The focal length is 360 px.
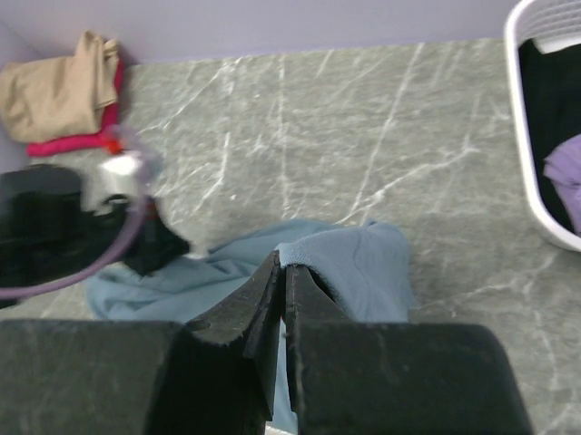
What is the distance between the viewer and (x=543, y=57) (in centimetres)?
46.7

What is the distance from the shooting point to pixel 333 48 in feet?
2.053

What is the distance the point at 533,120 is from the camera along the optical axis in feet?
1.488

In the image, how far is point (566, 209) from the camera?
0.412 m

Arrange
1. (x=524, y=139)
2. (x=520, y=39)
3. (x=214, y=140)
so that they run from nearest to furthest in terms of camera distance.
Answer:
(x=524, y=139) < (x=520, y=39) < (x=214, y=140)

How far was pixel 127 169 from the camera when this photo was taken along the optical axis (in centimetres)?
37.8

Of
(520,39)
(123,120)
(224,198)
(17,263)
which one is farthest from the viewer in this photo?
(123,120)

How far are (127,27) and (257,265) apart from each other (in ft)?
1.764

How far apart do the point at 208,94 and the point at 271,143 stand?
0.184m

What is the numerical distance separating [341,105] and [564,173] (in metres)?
0.321

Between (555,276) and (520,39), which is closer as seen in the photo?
(555,276)

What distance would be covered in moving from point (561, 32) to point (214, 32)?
54.7 cm

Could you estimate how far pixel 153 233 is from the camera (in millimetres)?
439

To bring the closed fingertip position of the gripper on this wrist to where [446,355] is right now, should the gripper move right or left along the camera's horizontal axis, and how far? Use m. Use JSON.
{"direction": "right", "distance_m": 0.019}

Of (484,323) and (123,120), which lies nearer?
(484,323)

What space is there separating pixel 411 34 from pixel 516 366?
500 mm

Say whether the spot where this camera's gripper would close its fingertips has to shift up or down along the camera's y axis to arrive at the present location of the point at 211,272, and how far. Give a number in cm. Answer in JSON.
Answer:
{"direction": "down", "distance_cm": 6.1}

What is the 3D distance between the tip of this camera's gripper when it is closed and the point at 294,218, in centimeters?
39.3

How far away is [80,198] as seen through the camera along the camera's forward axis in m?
0.333

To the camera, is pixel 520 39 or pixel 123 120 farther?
pixel 123 120

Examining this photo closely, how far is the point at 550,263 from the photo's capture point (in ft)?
1.399

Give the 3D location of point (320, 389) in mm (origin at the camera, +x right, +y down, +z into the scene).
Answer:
(2, 15, 30)

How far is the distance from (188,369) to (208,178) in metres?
0.597

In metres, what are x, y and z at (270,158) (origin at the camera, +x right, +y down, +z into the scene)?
(-0.045, -0.095, 0.589)

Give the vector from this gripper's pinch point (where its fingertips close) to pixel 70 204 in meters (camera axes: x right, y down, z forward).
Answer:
(-0.203, -0.029, 0.175)

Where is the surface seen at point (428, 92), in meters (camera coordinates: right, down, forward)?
(0.201, -0.189, 0.545)

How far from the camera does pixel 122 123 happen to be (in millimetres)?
717
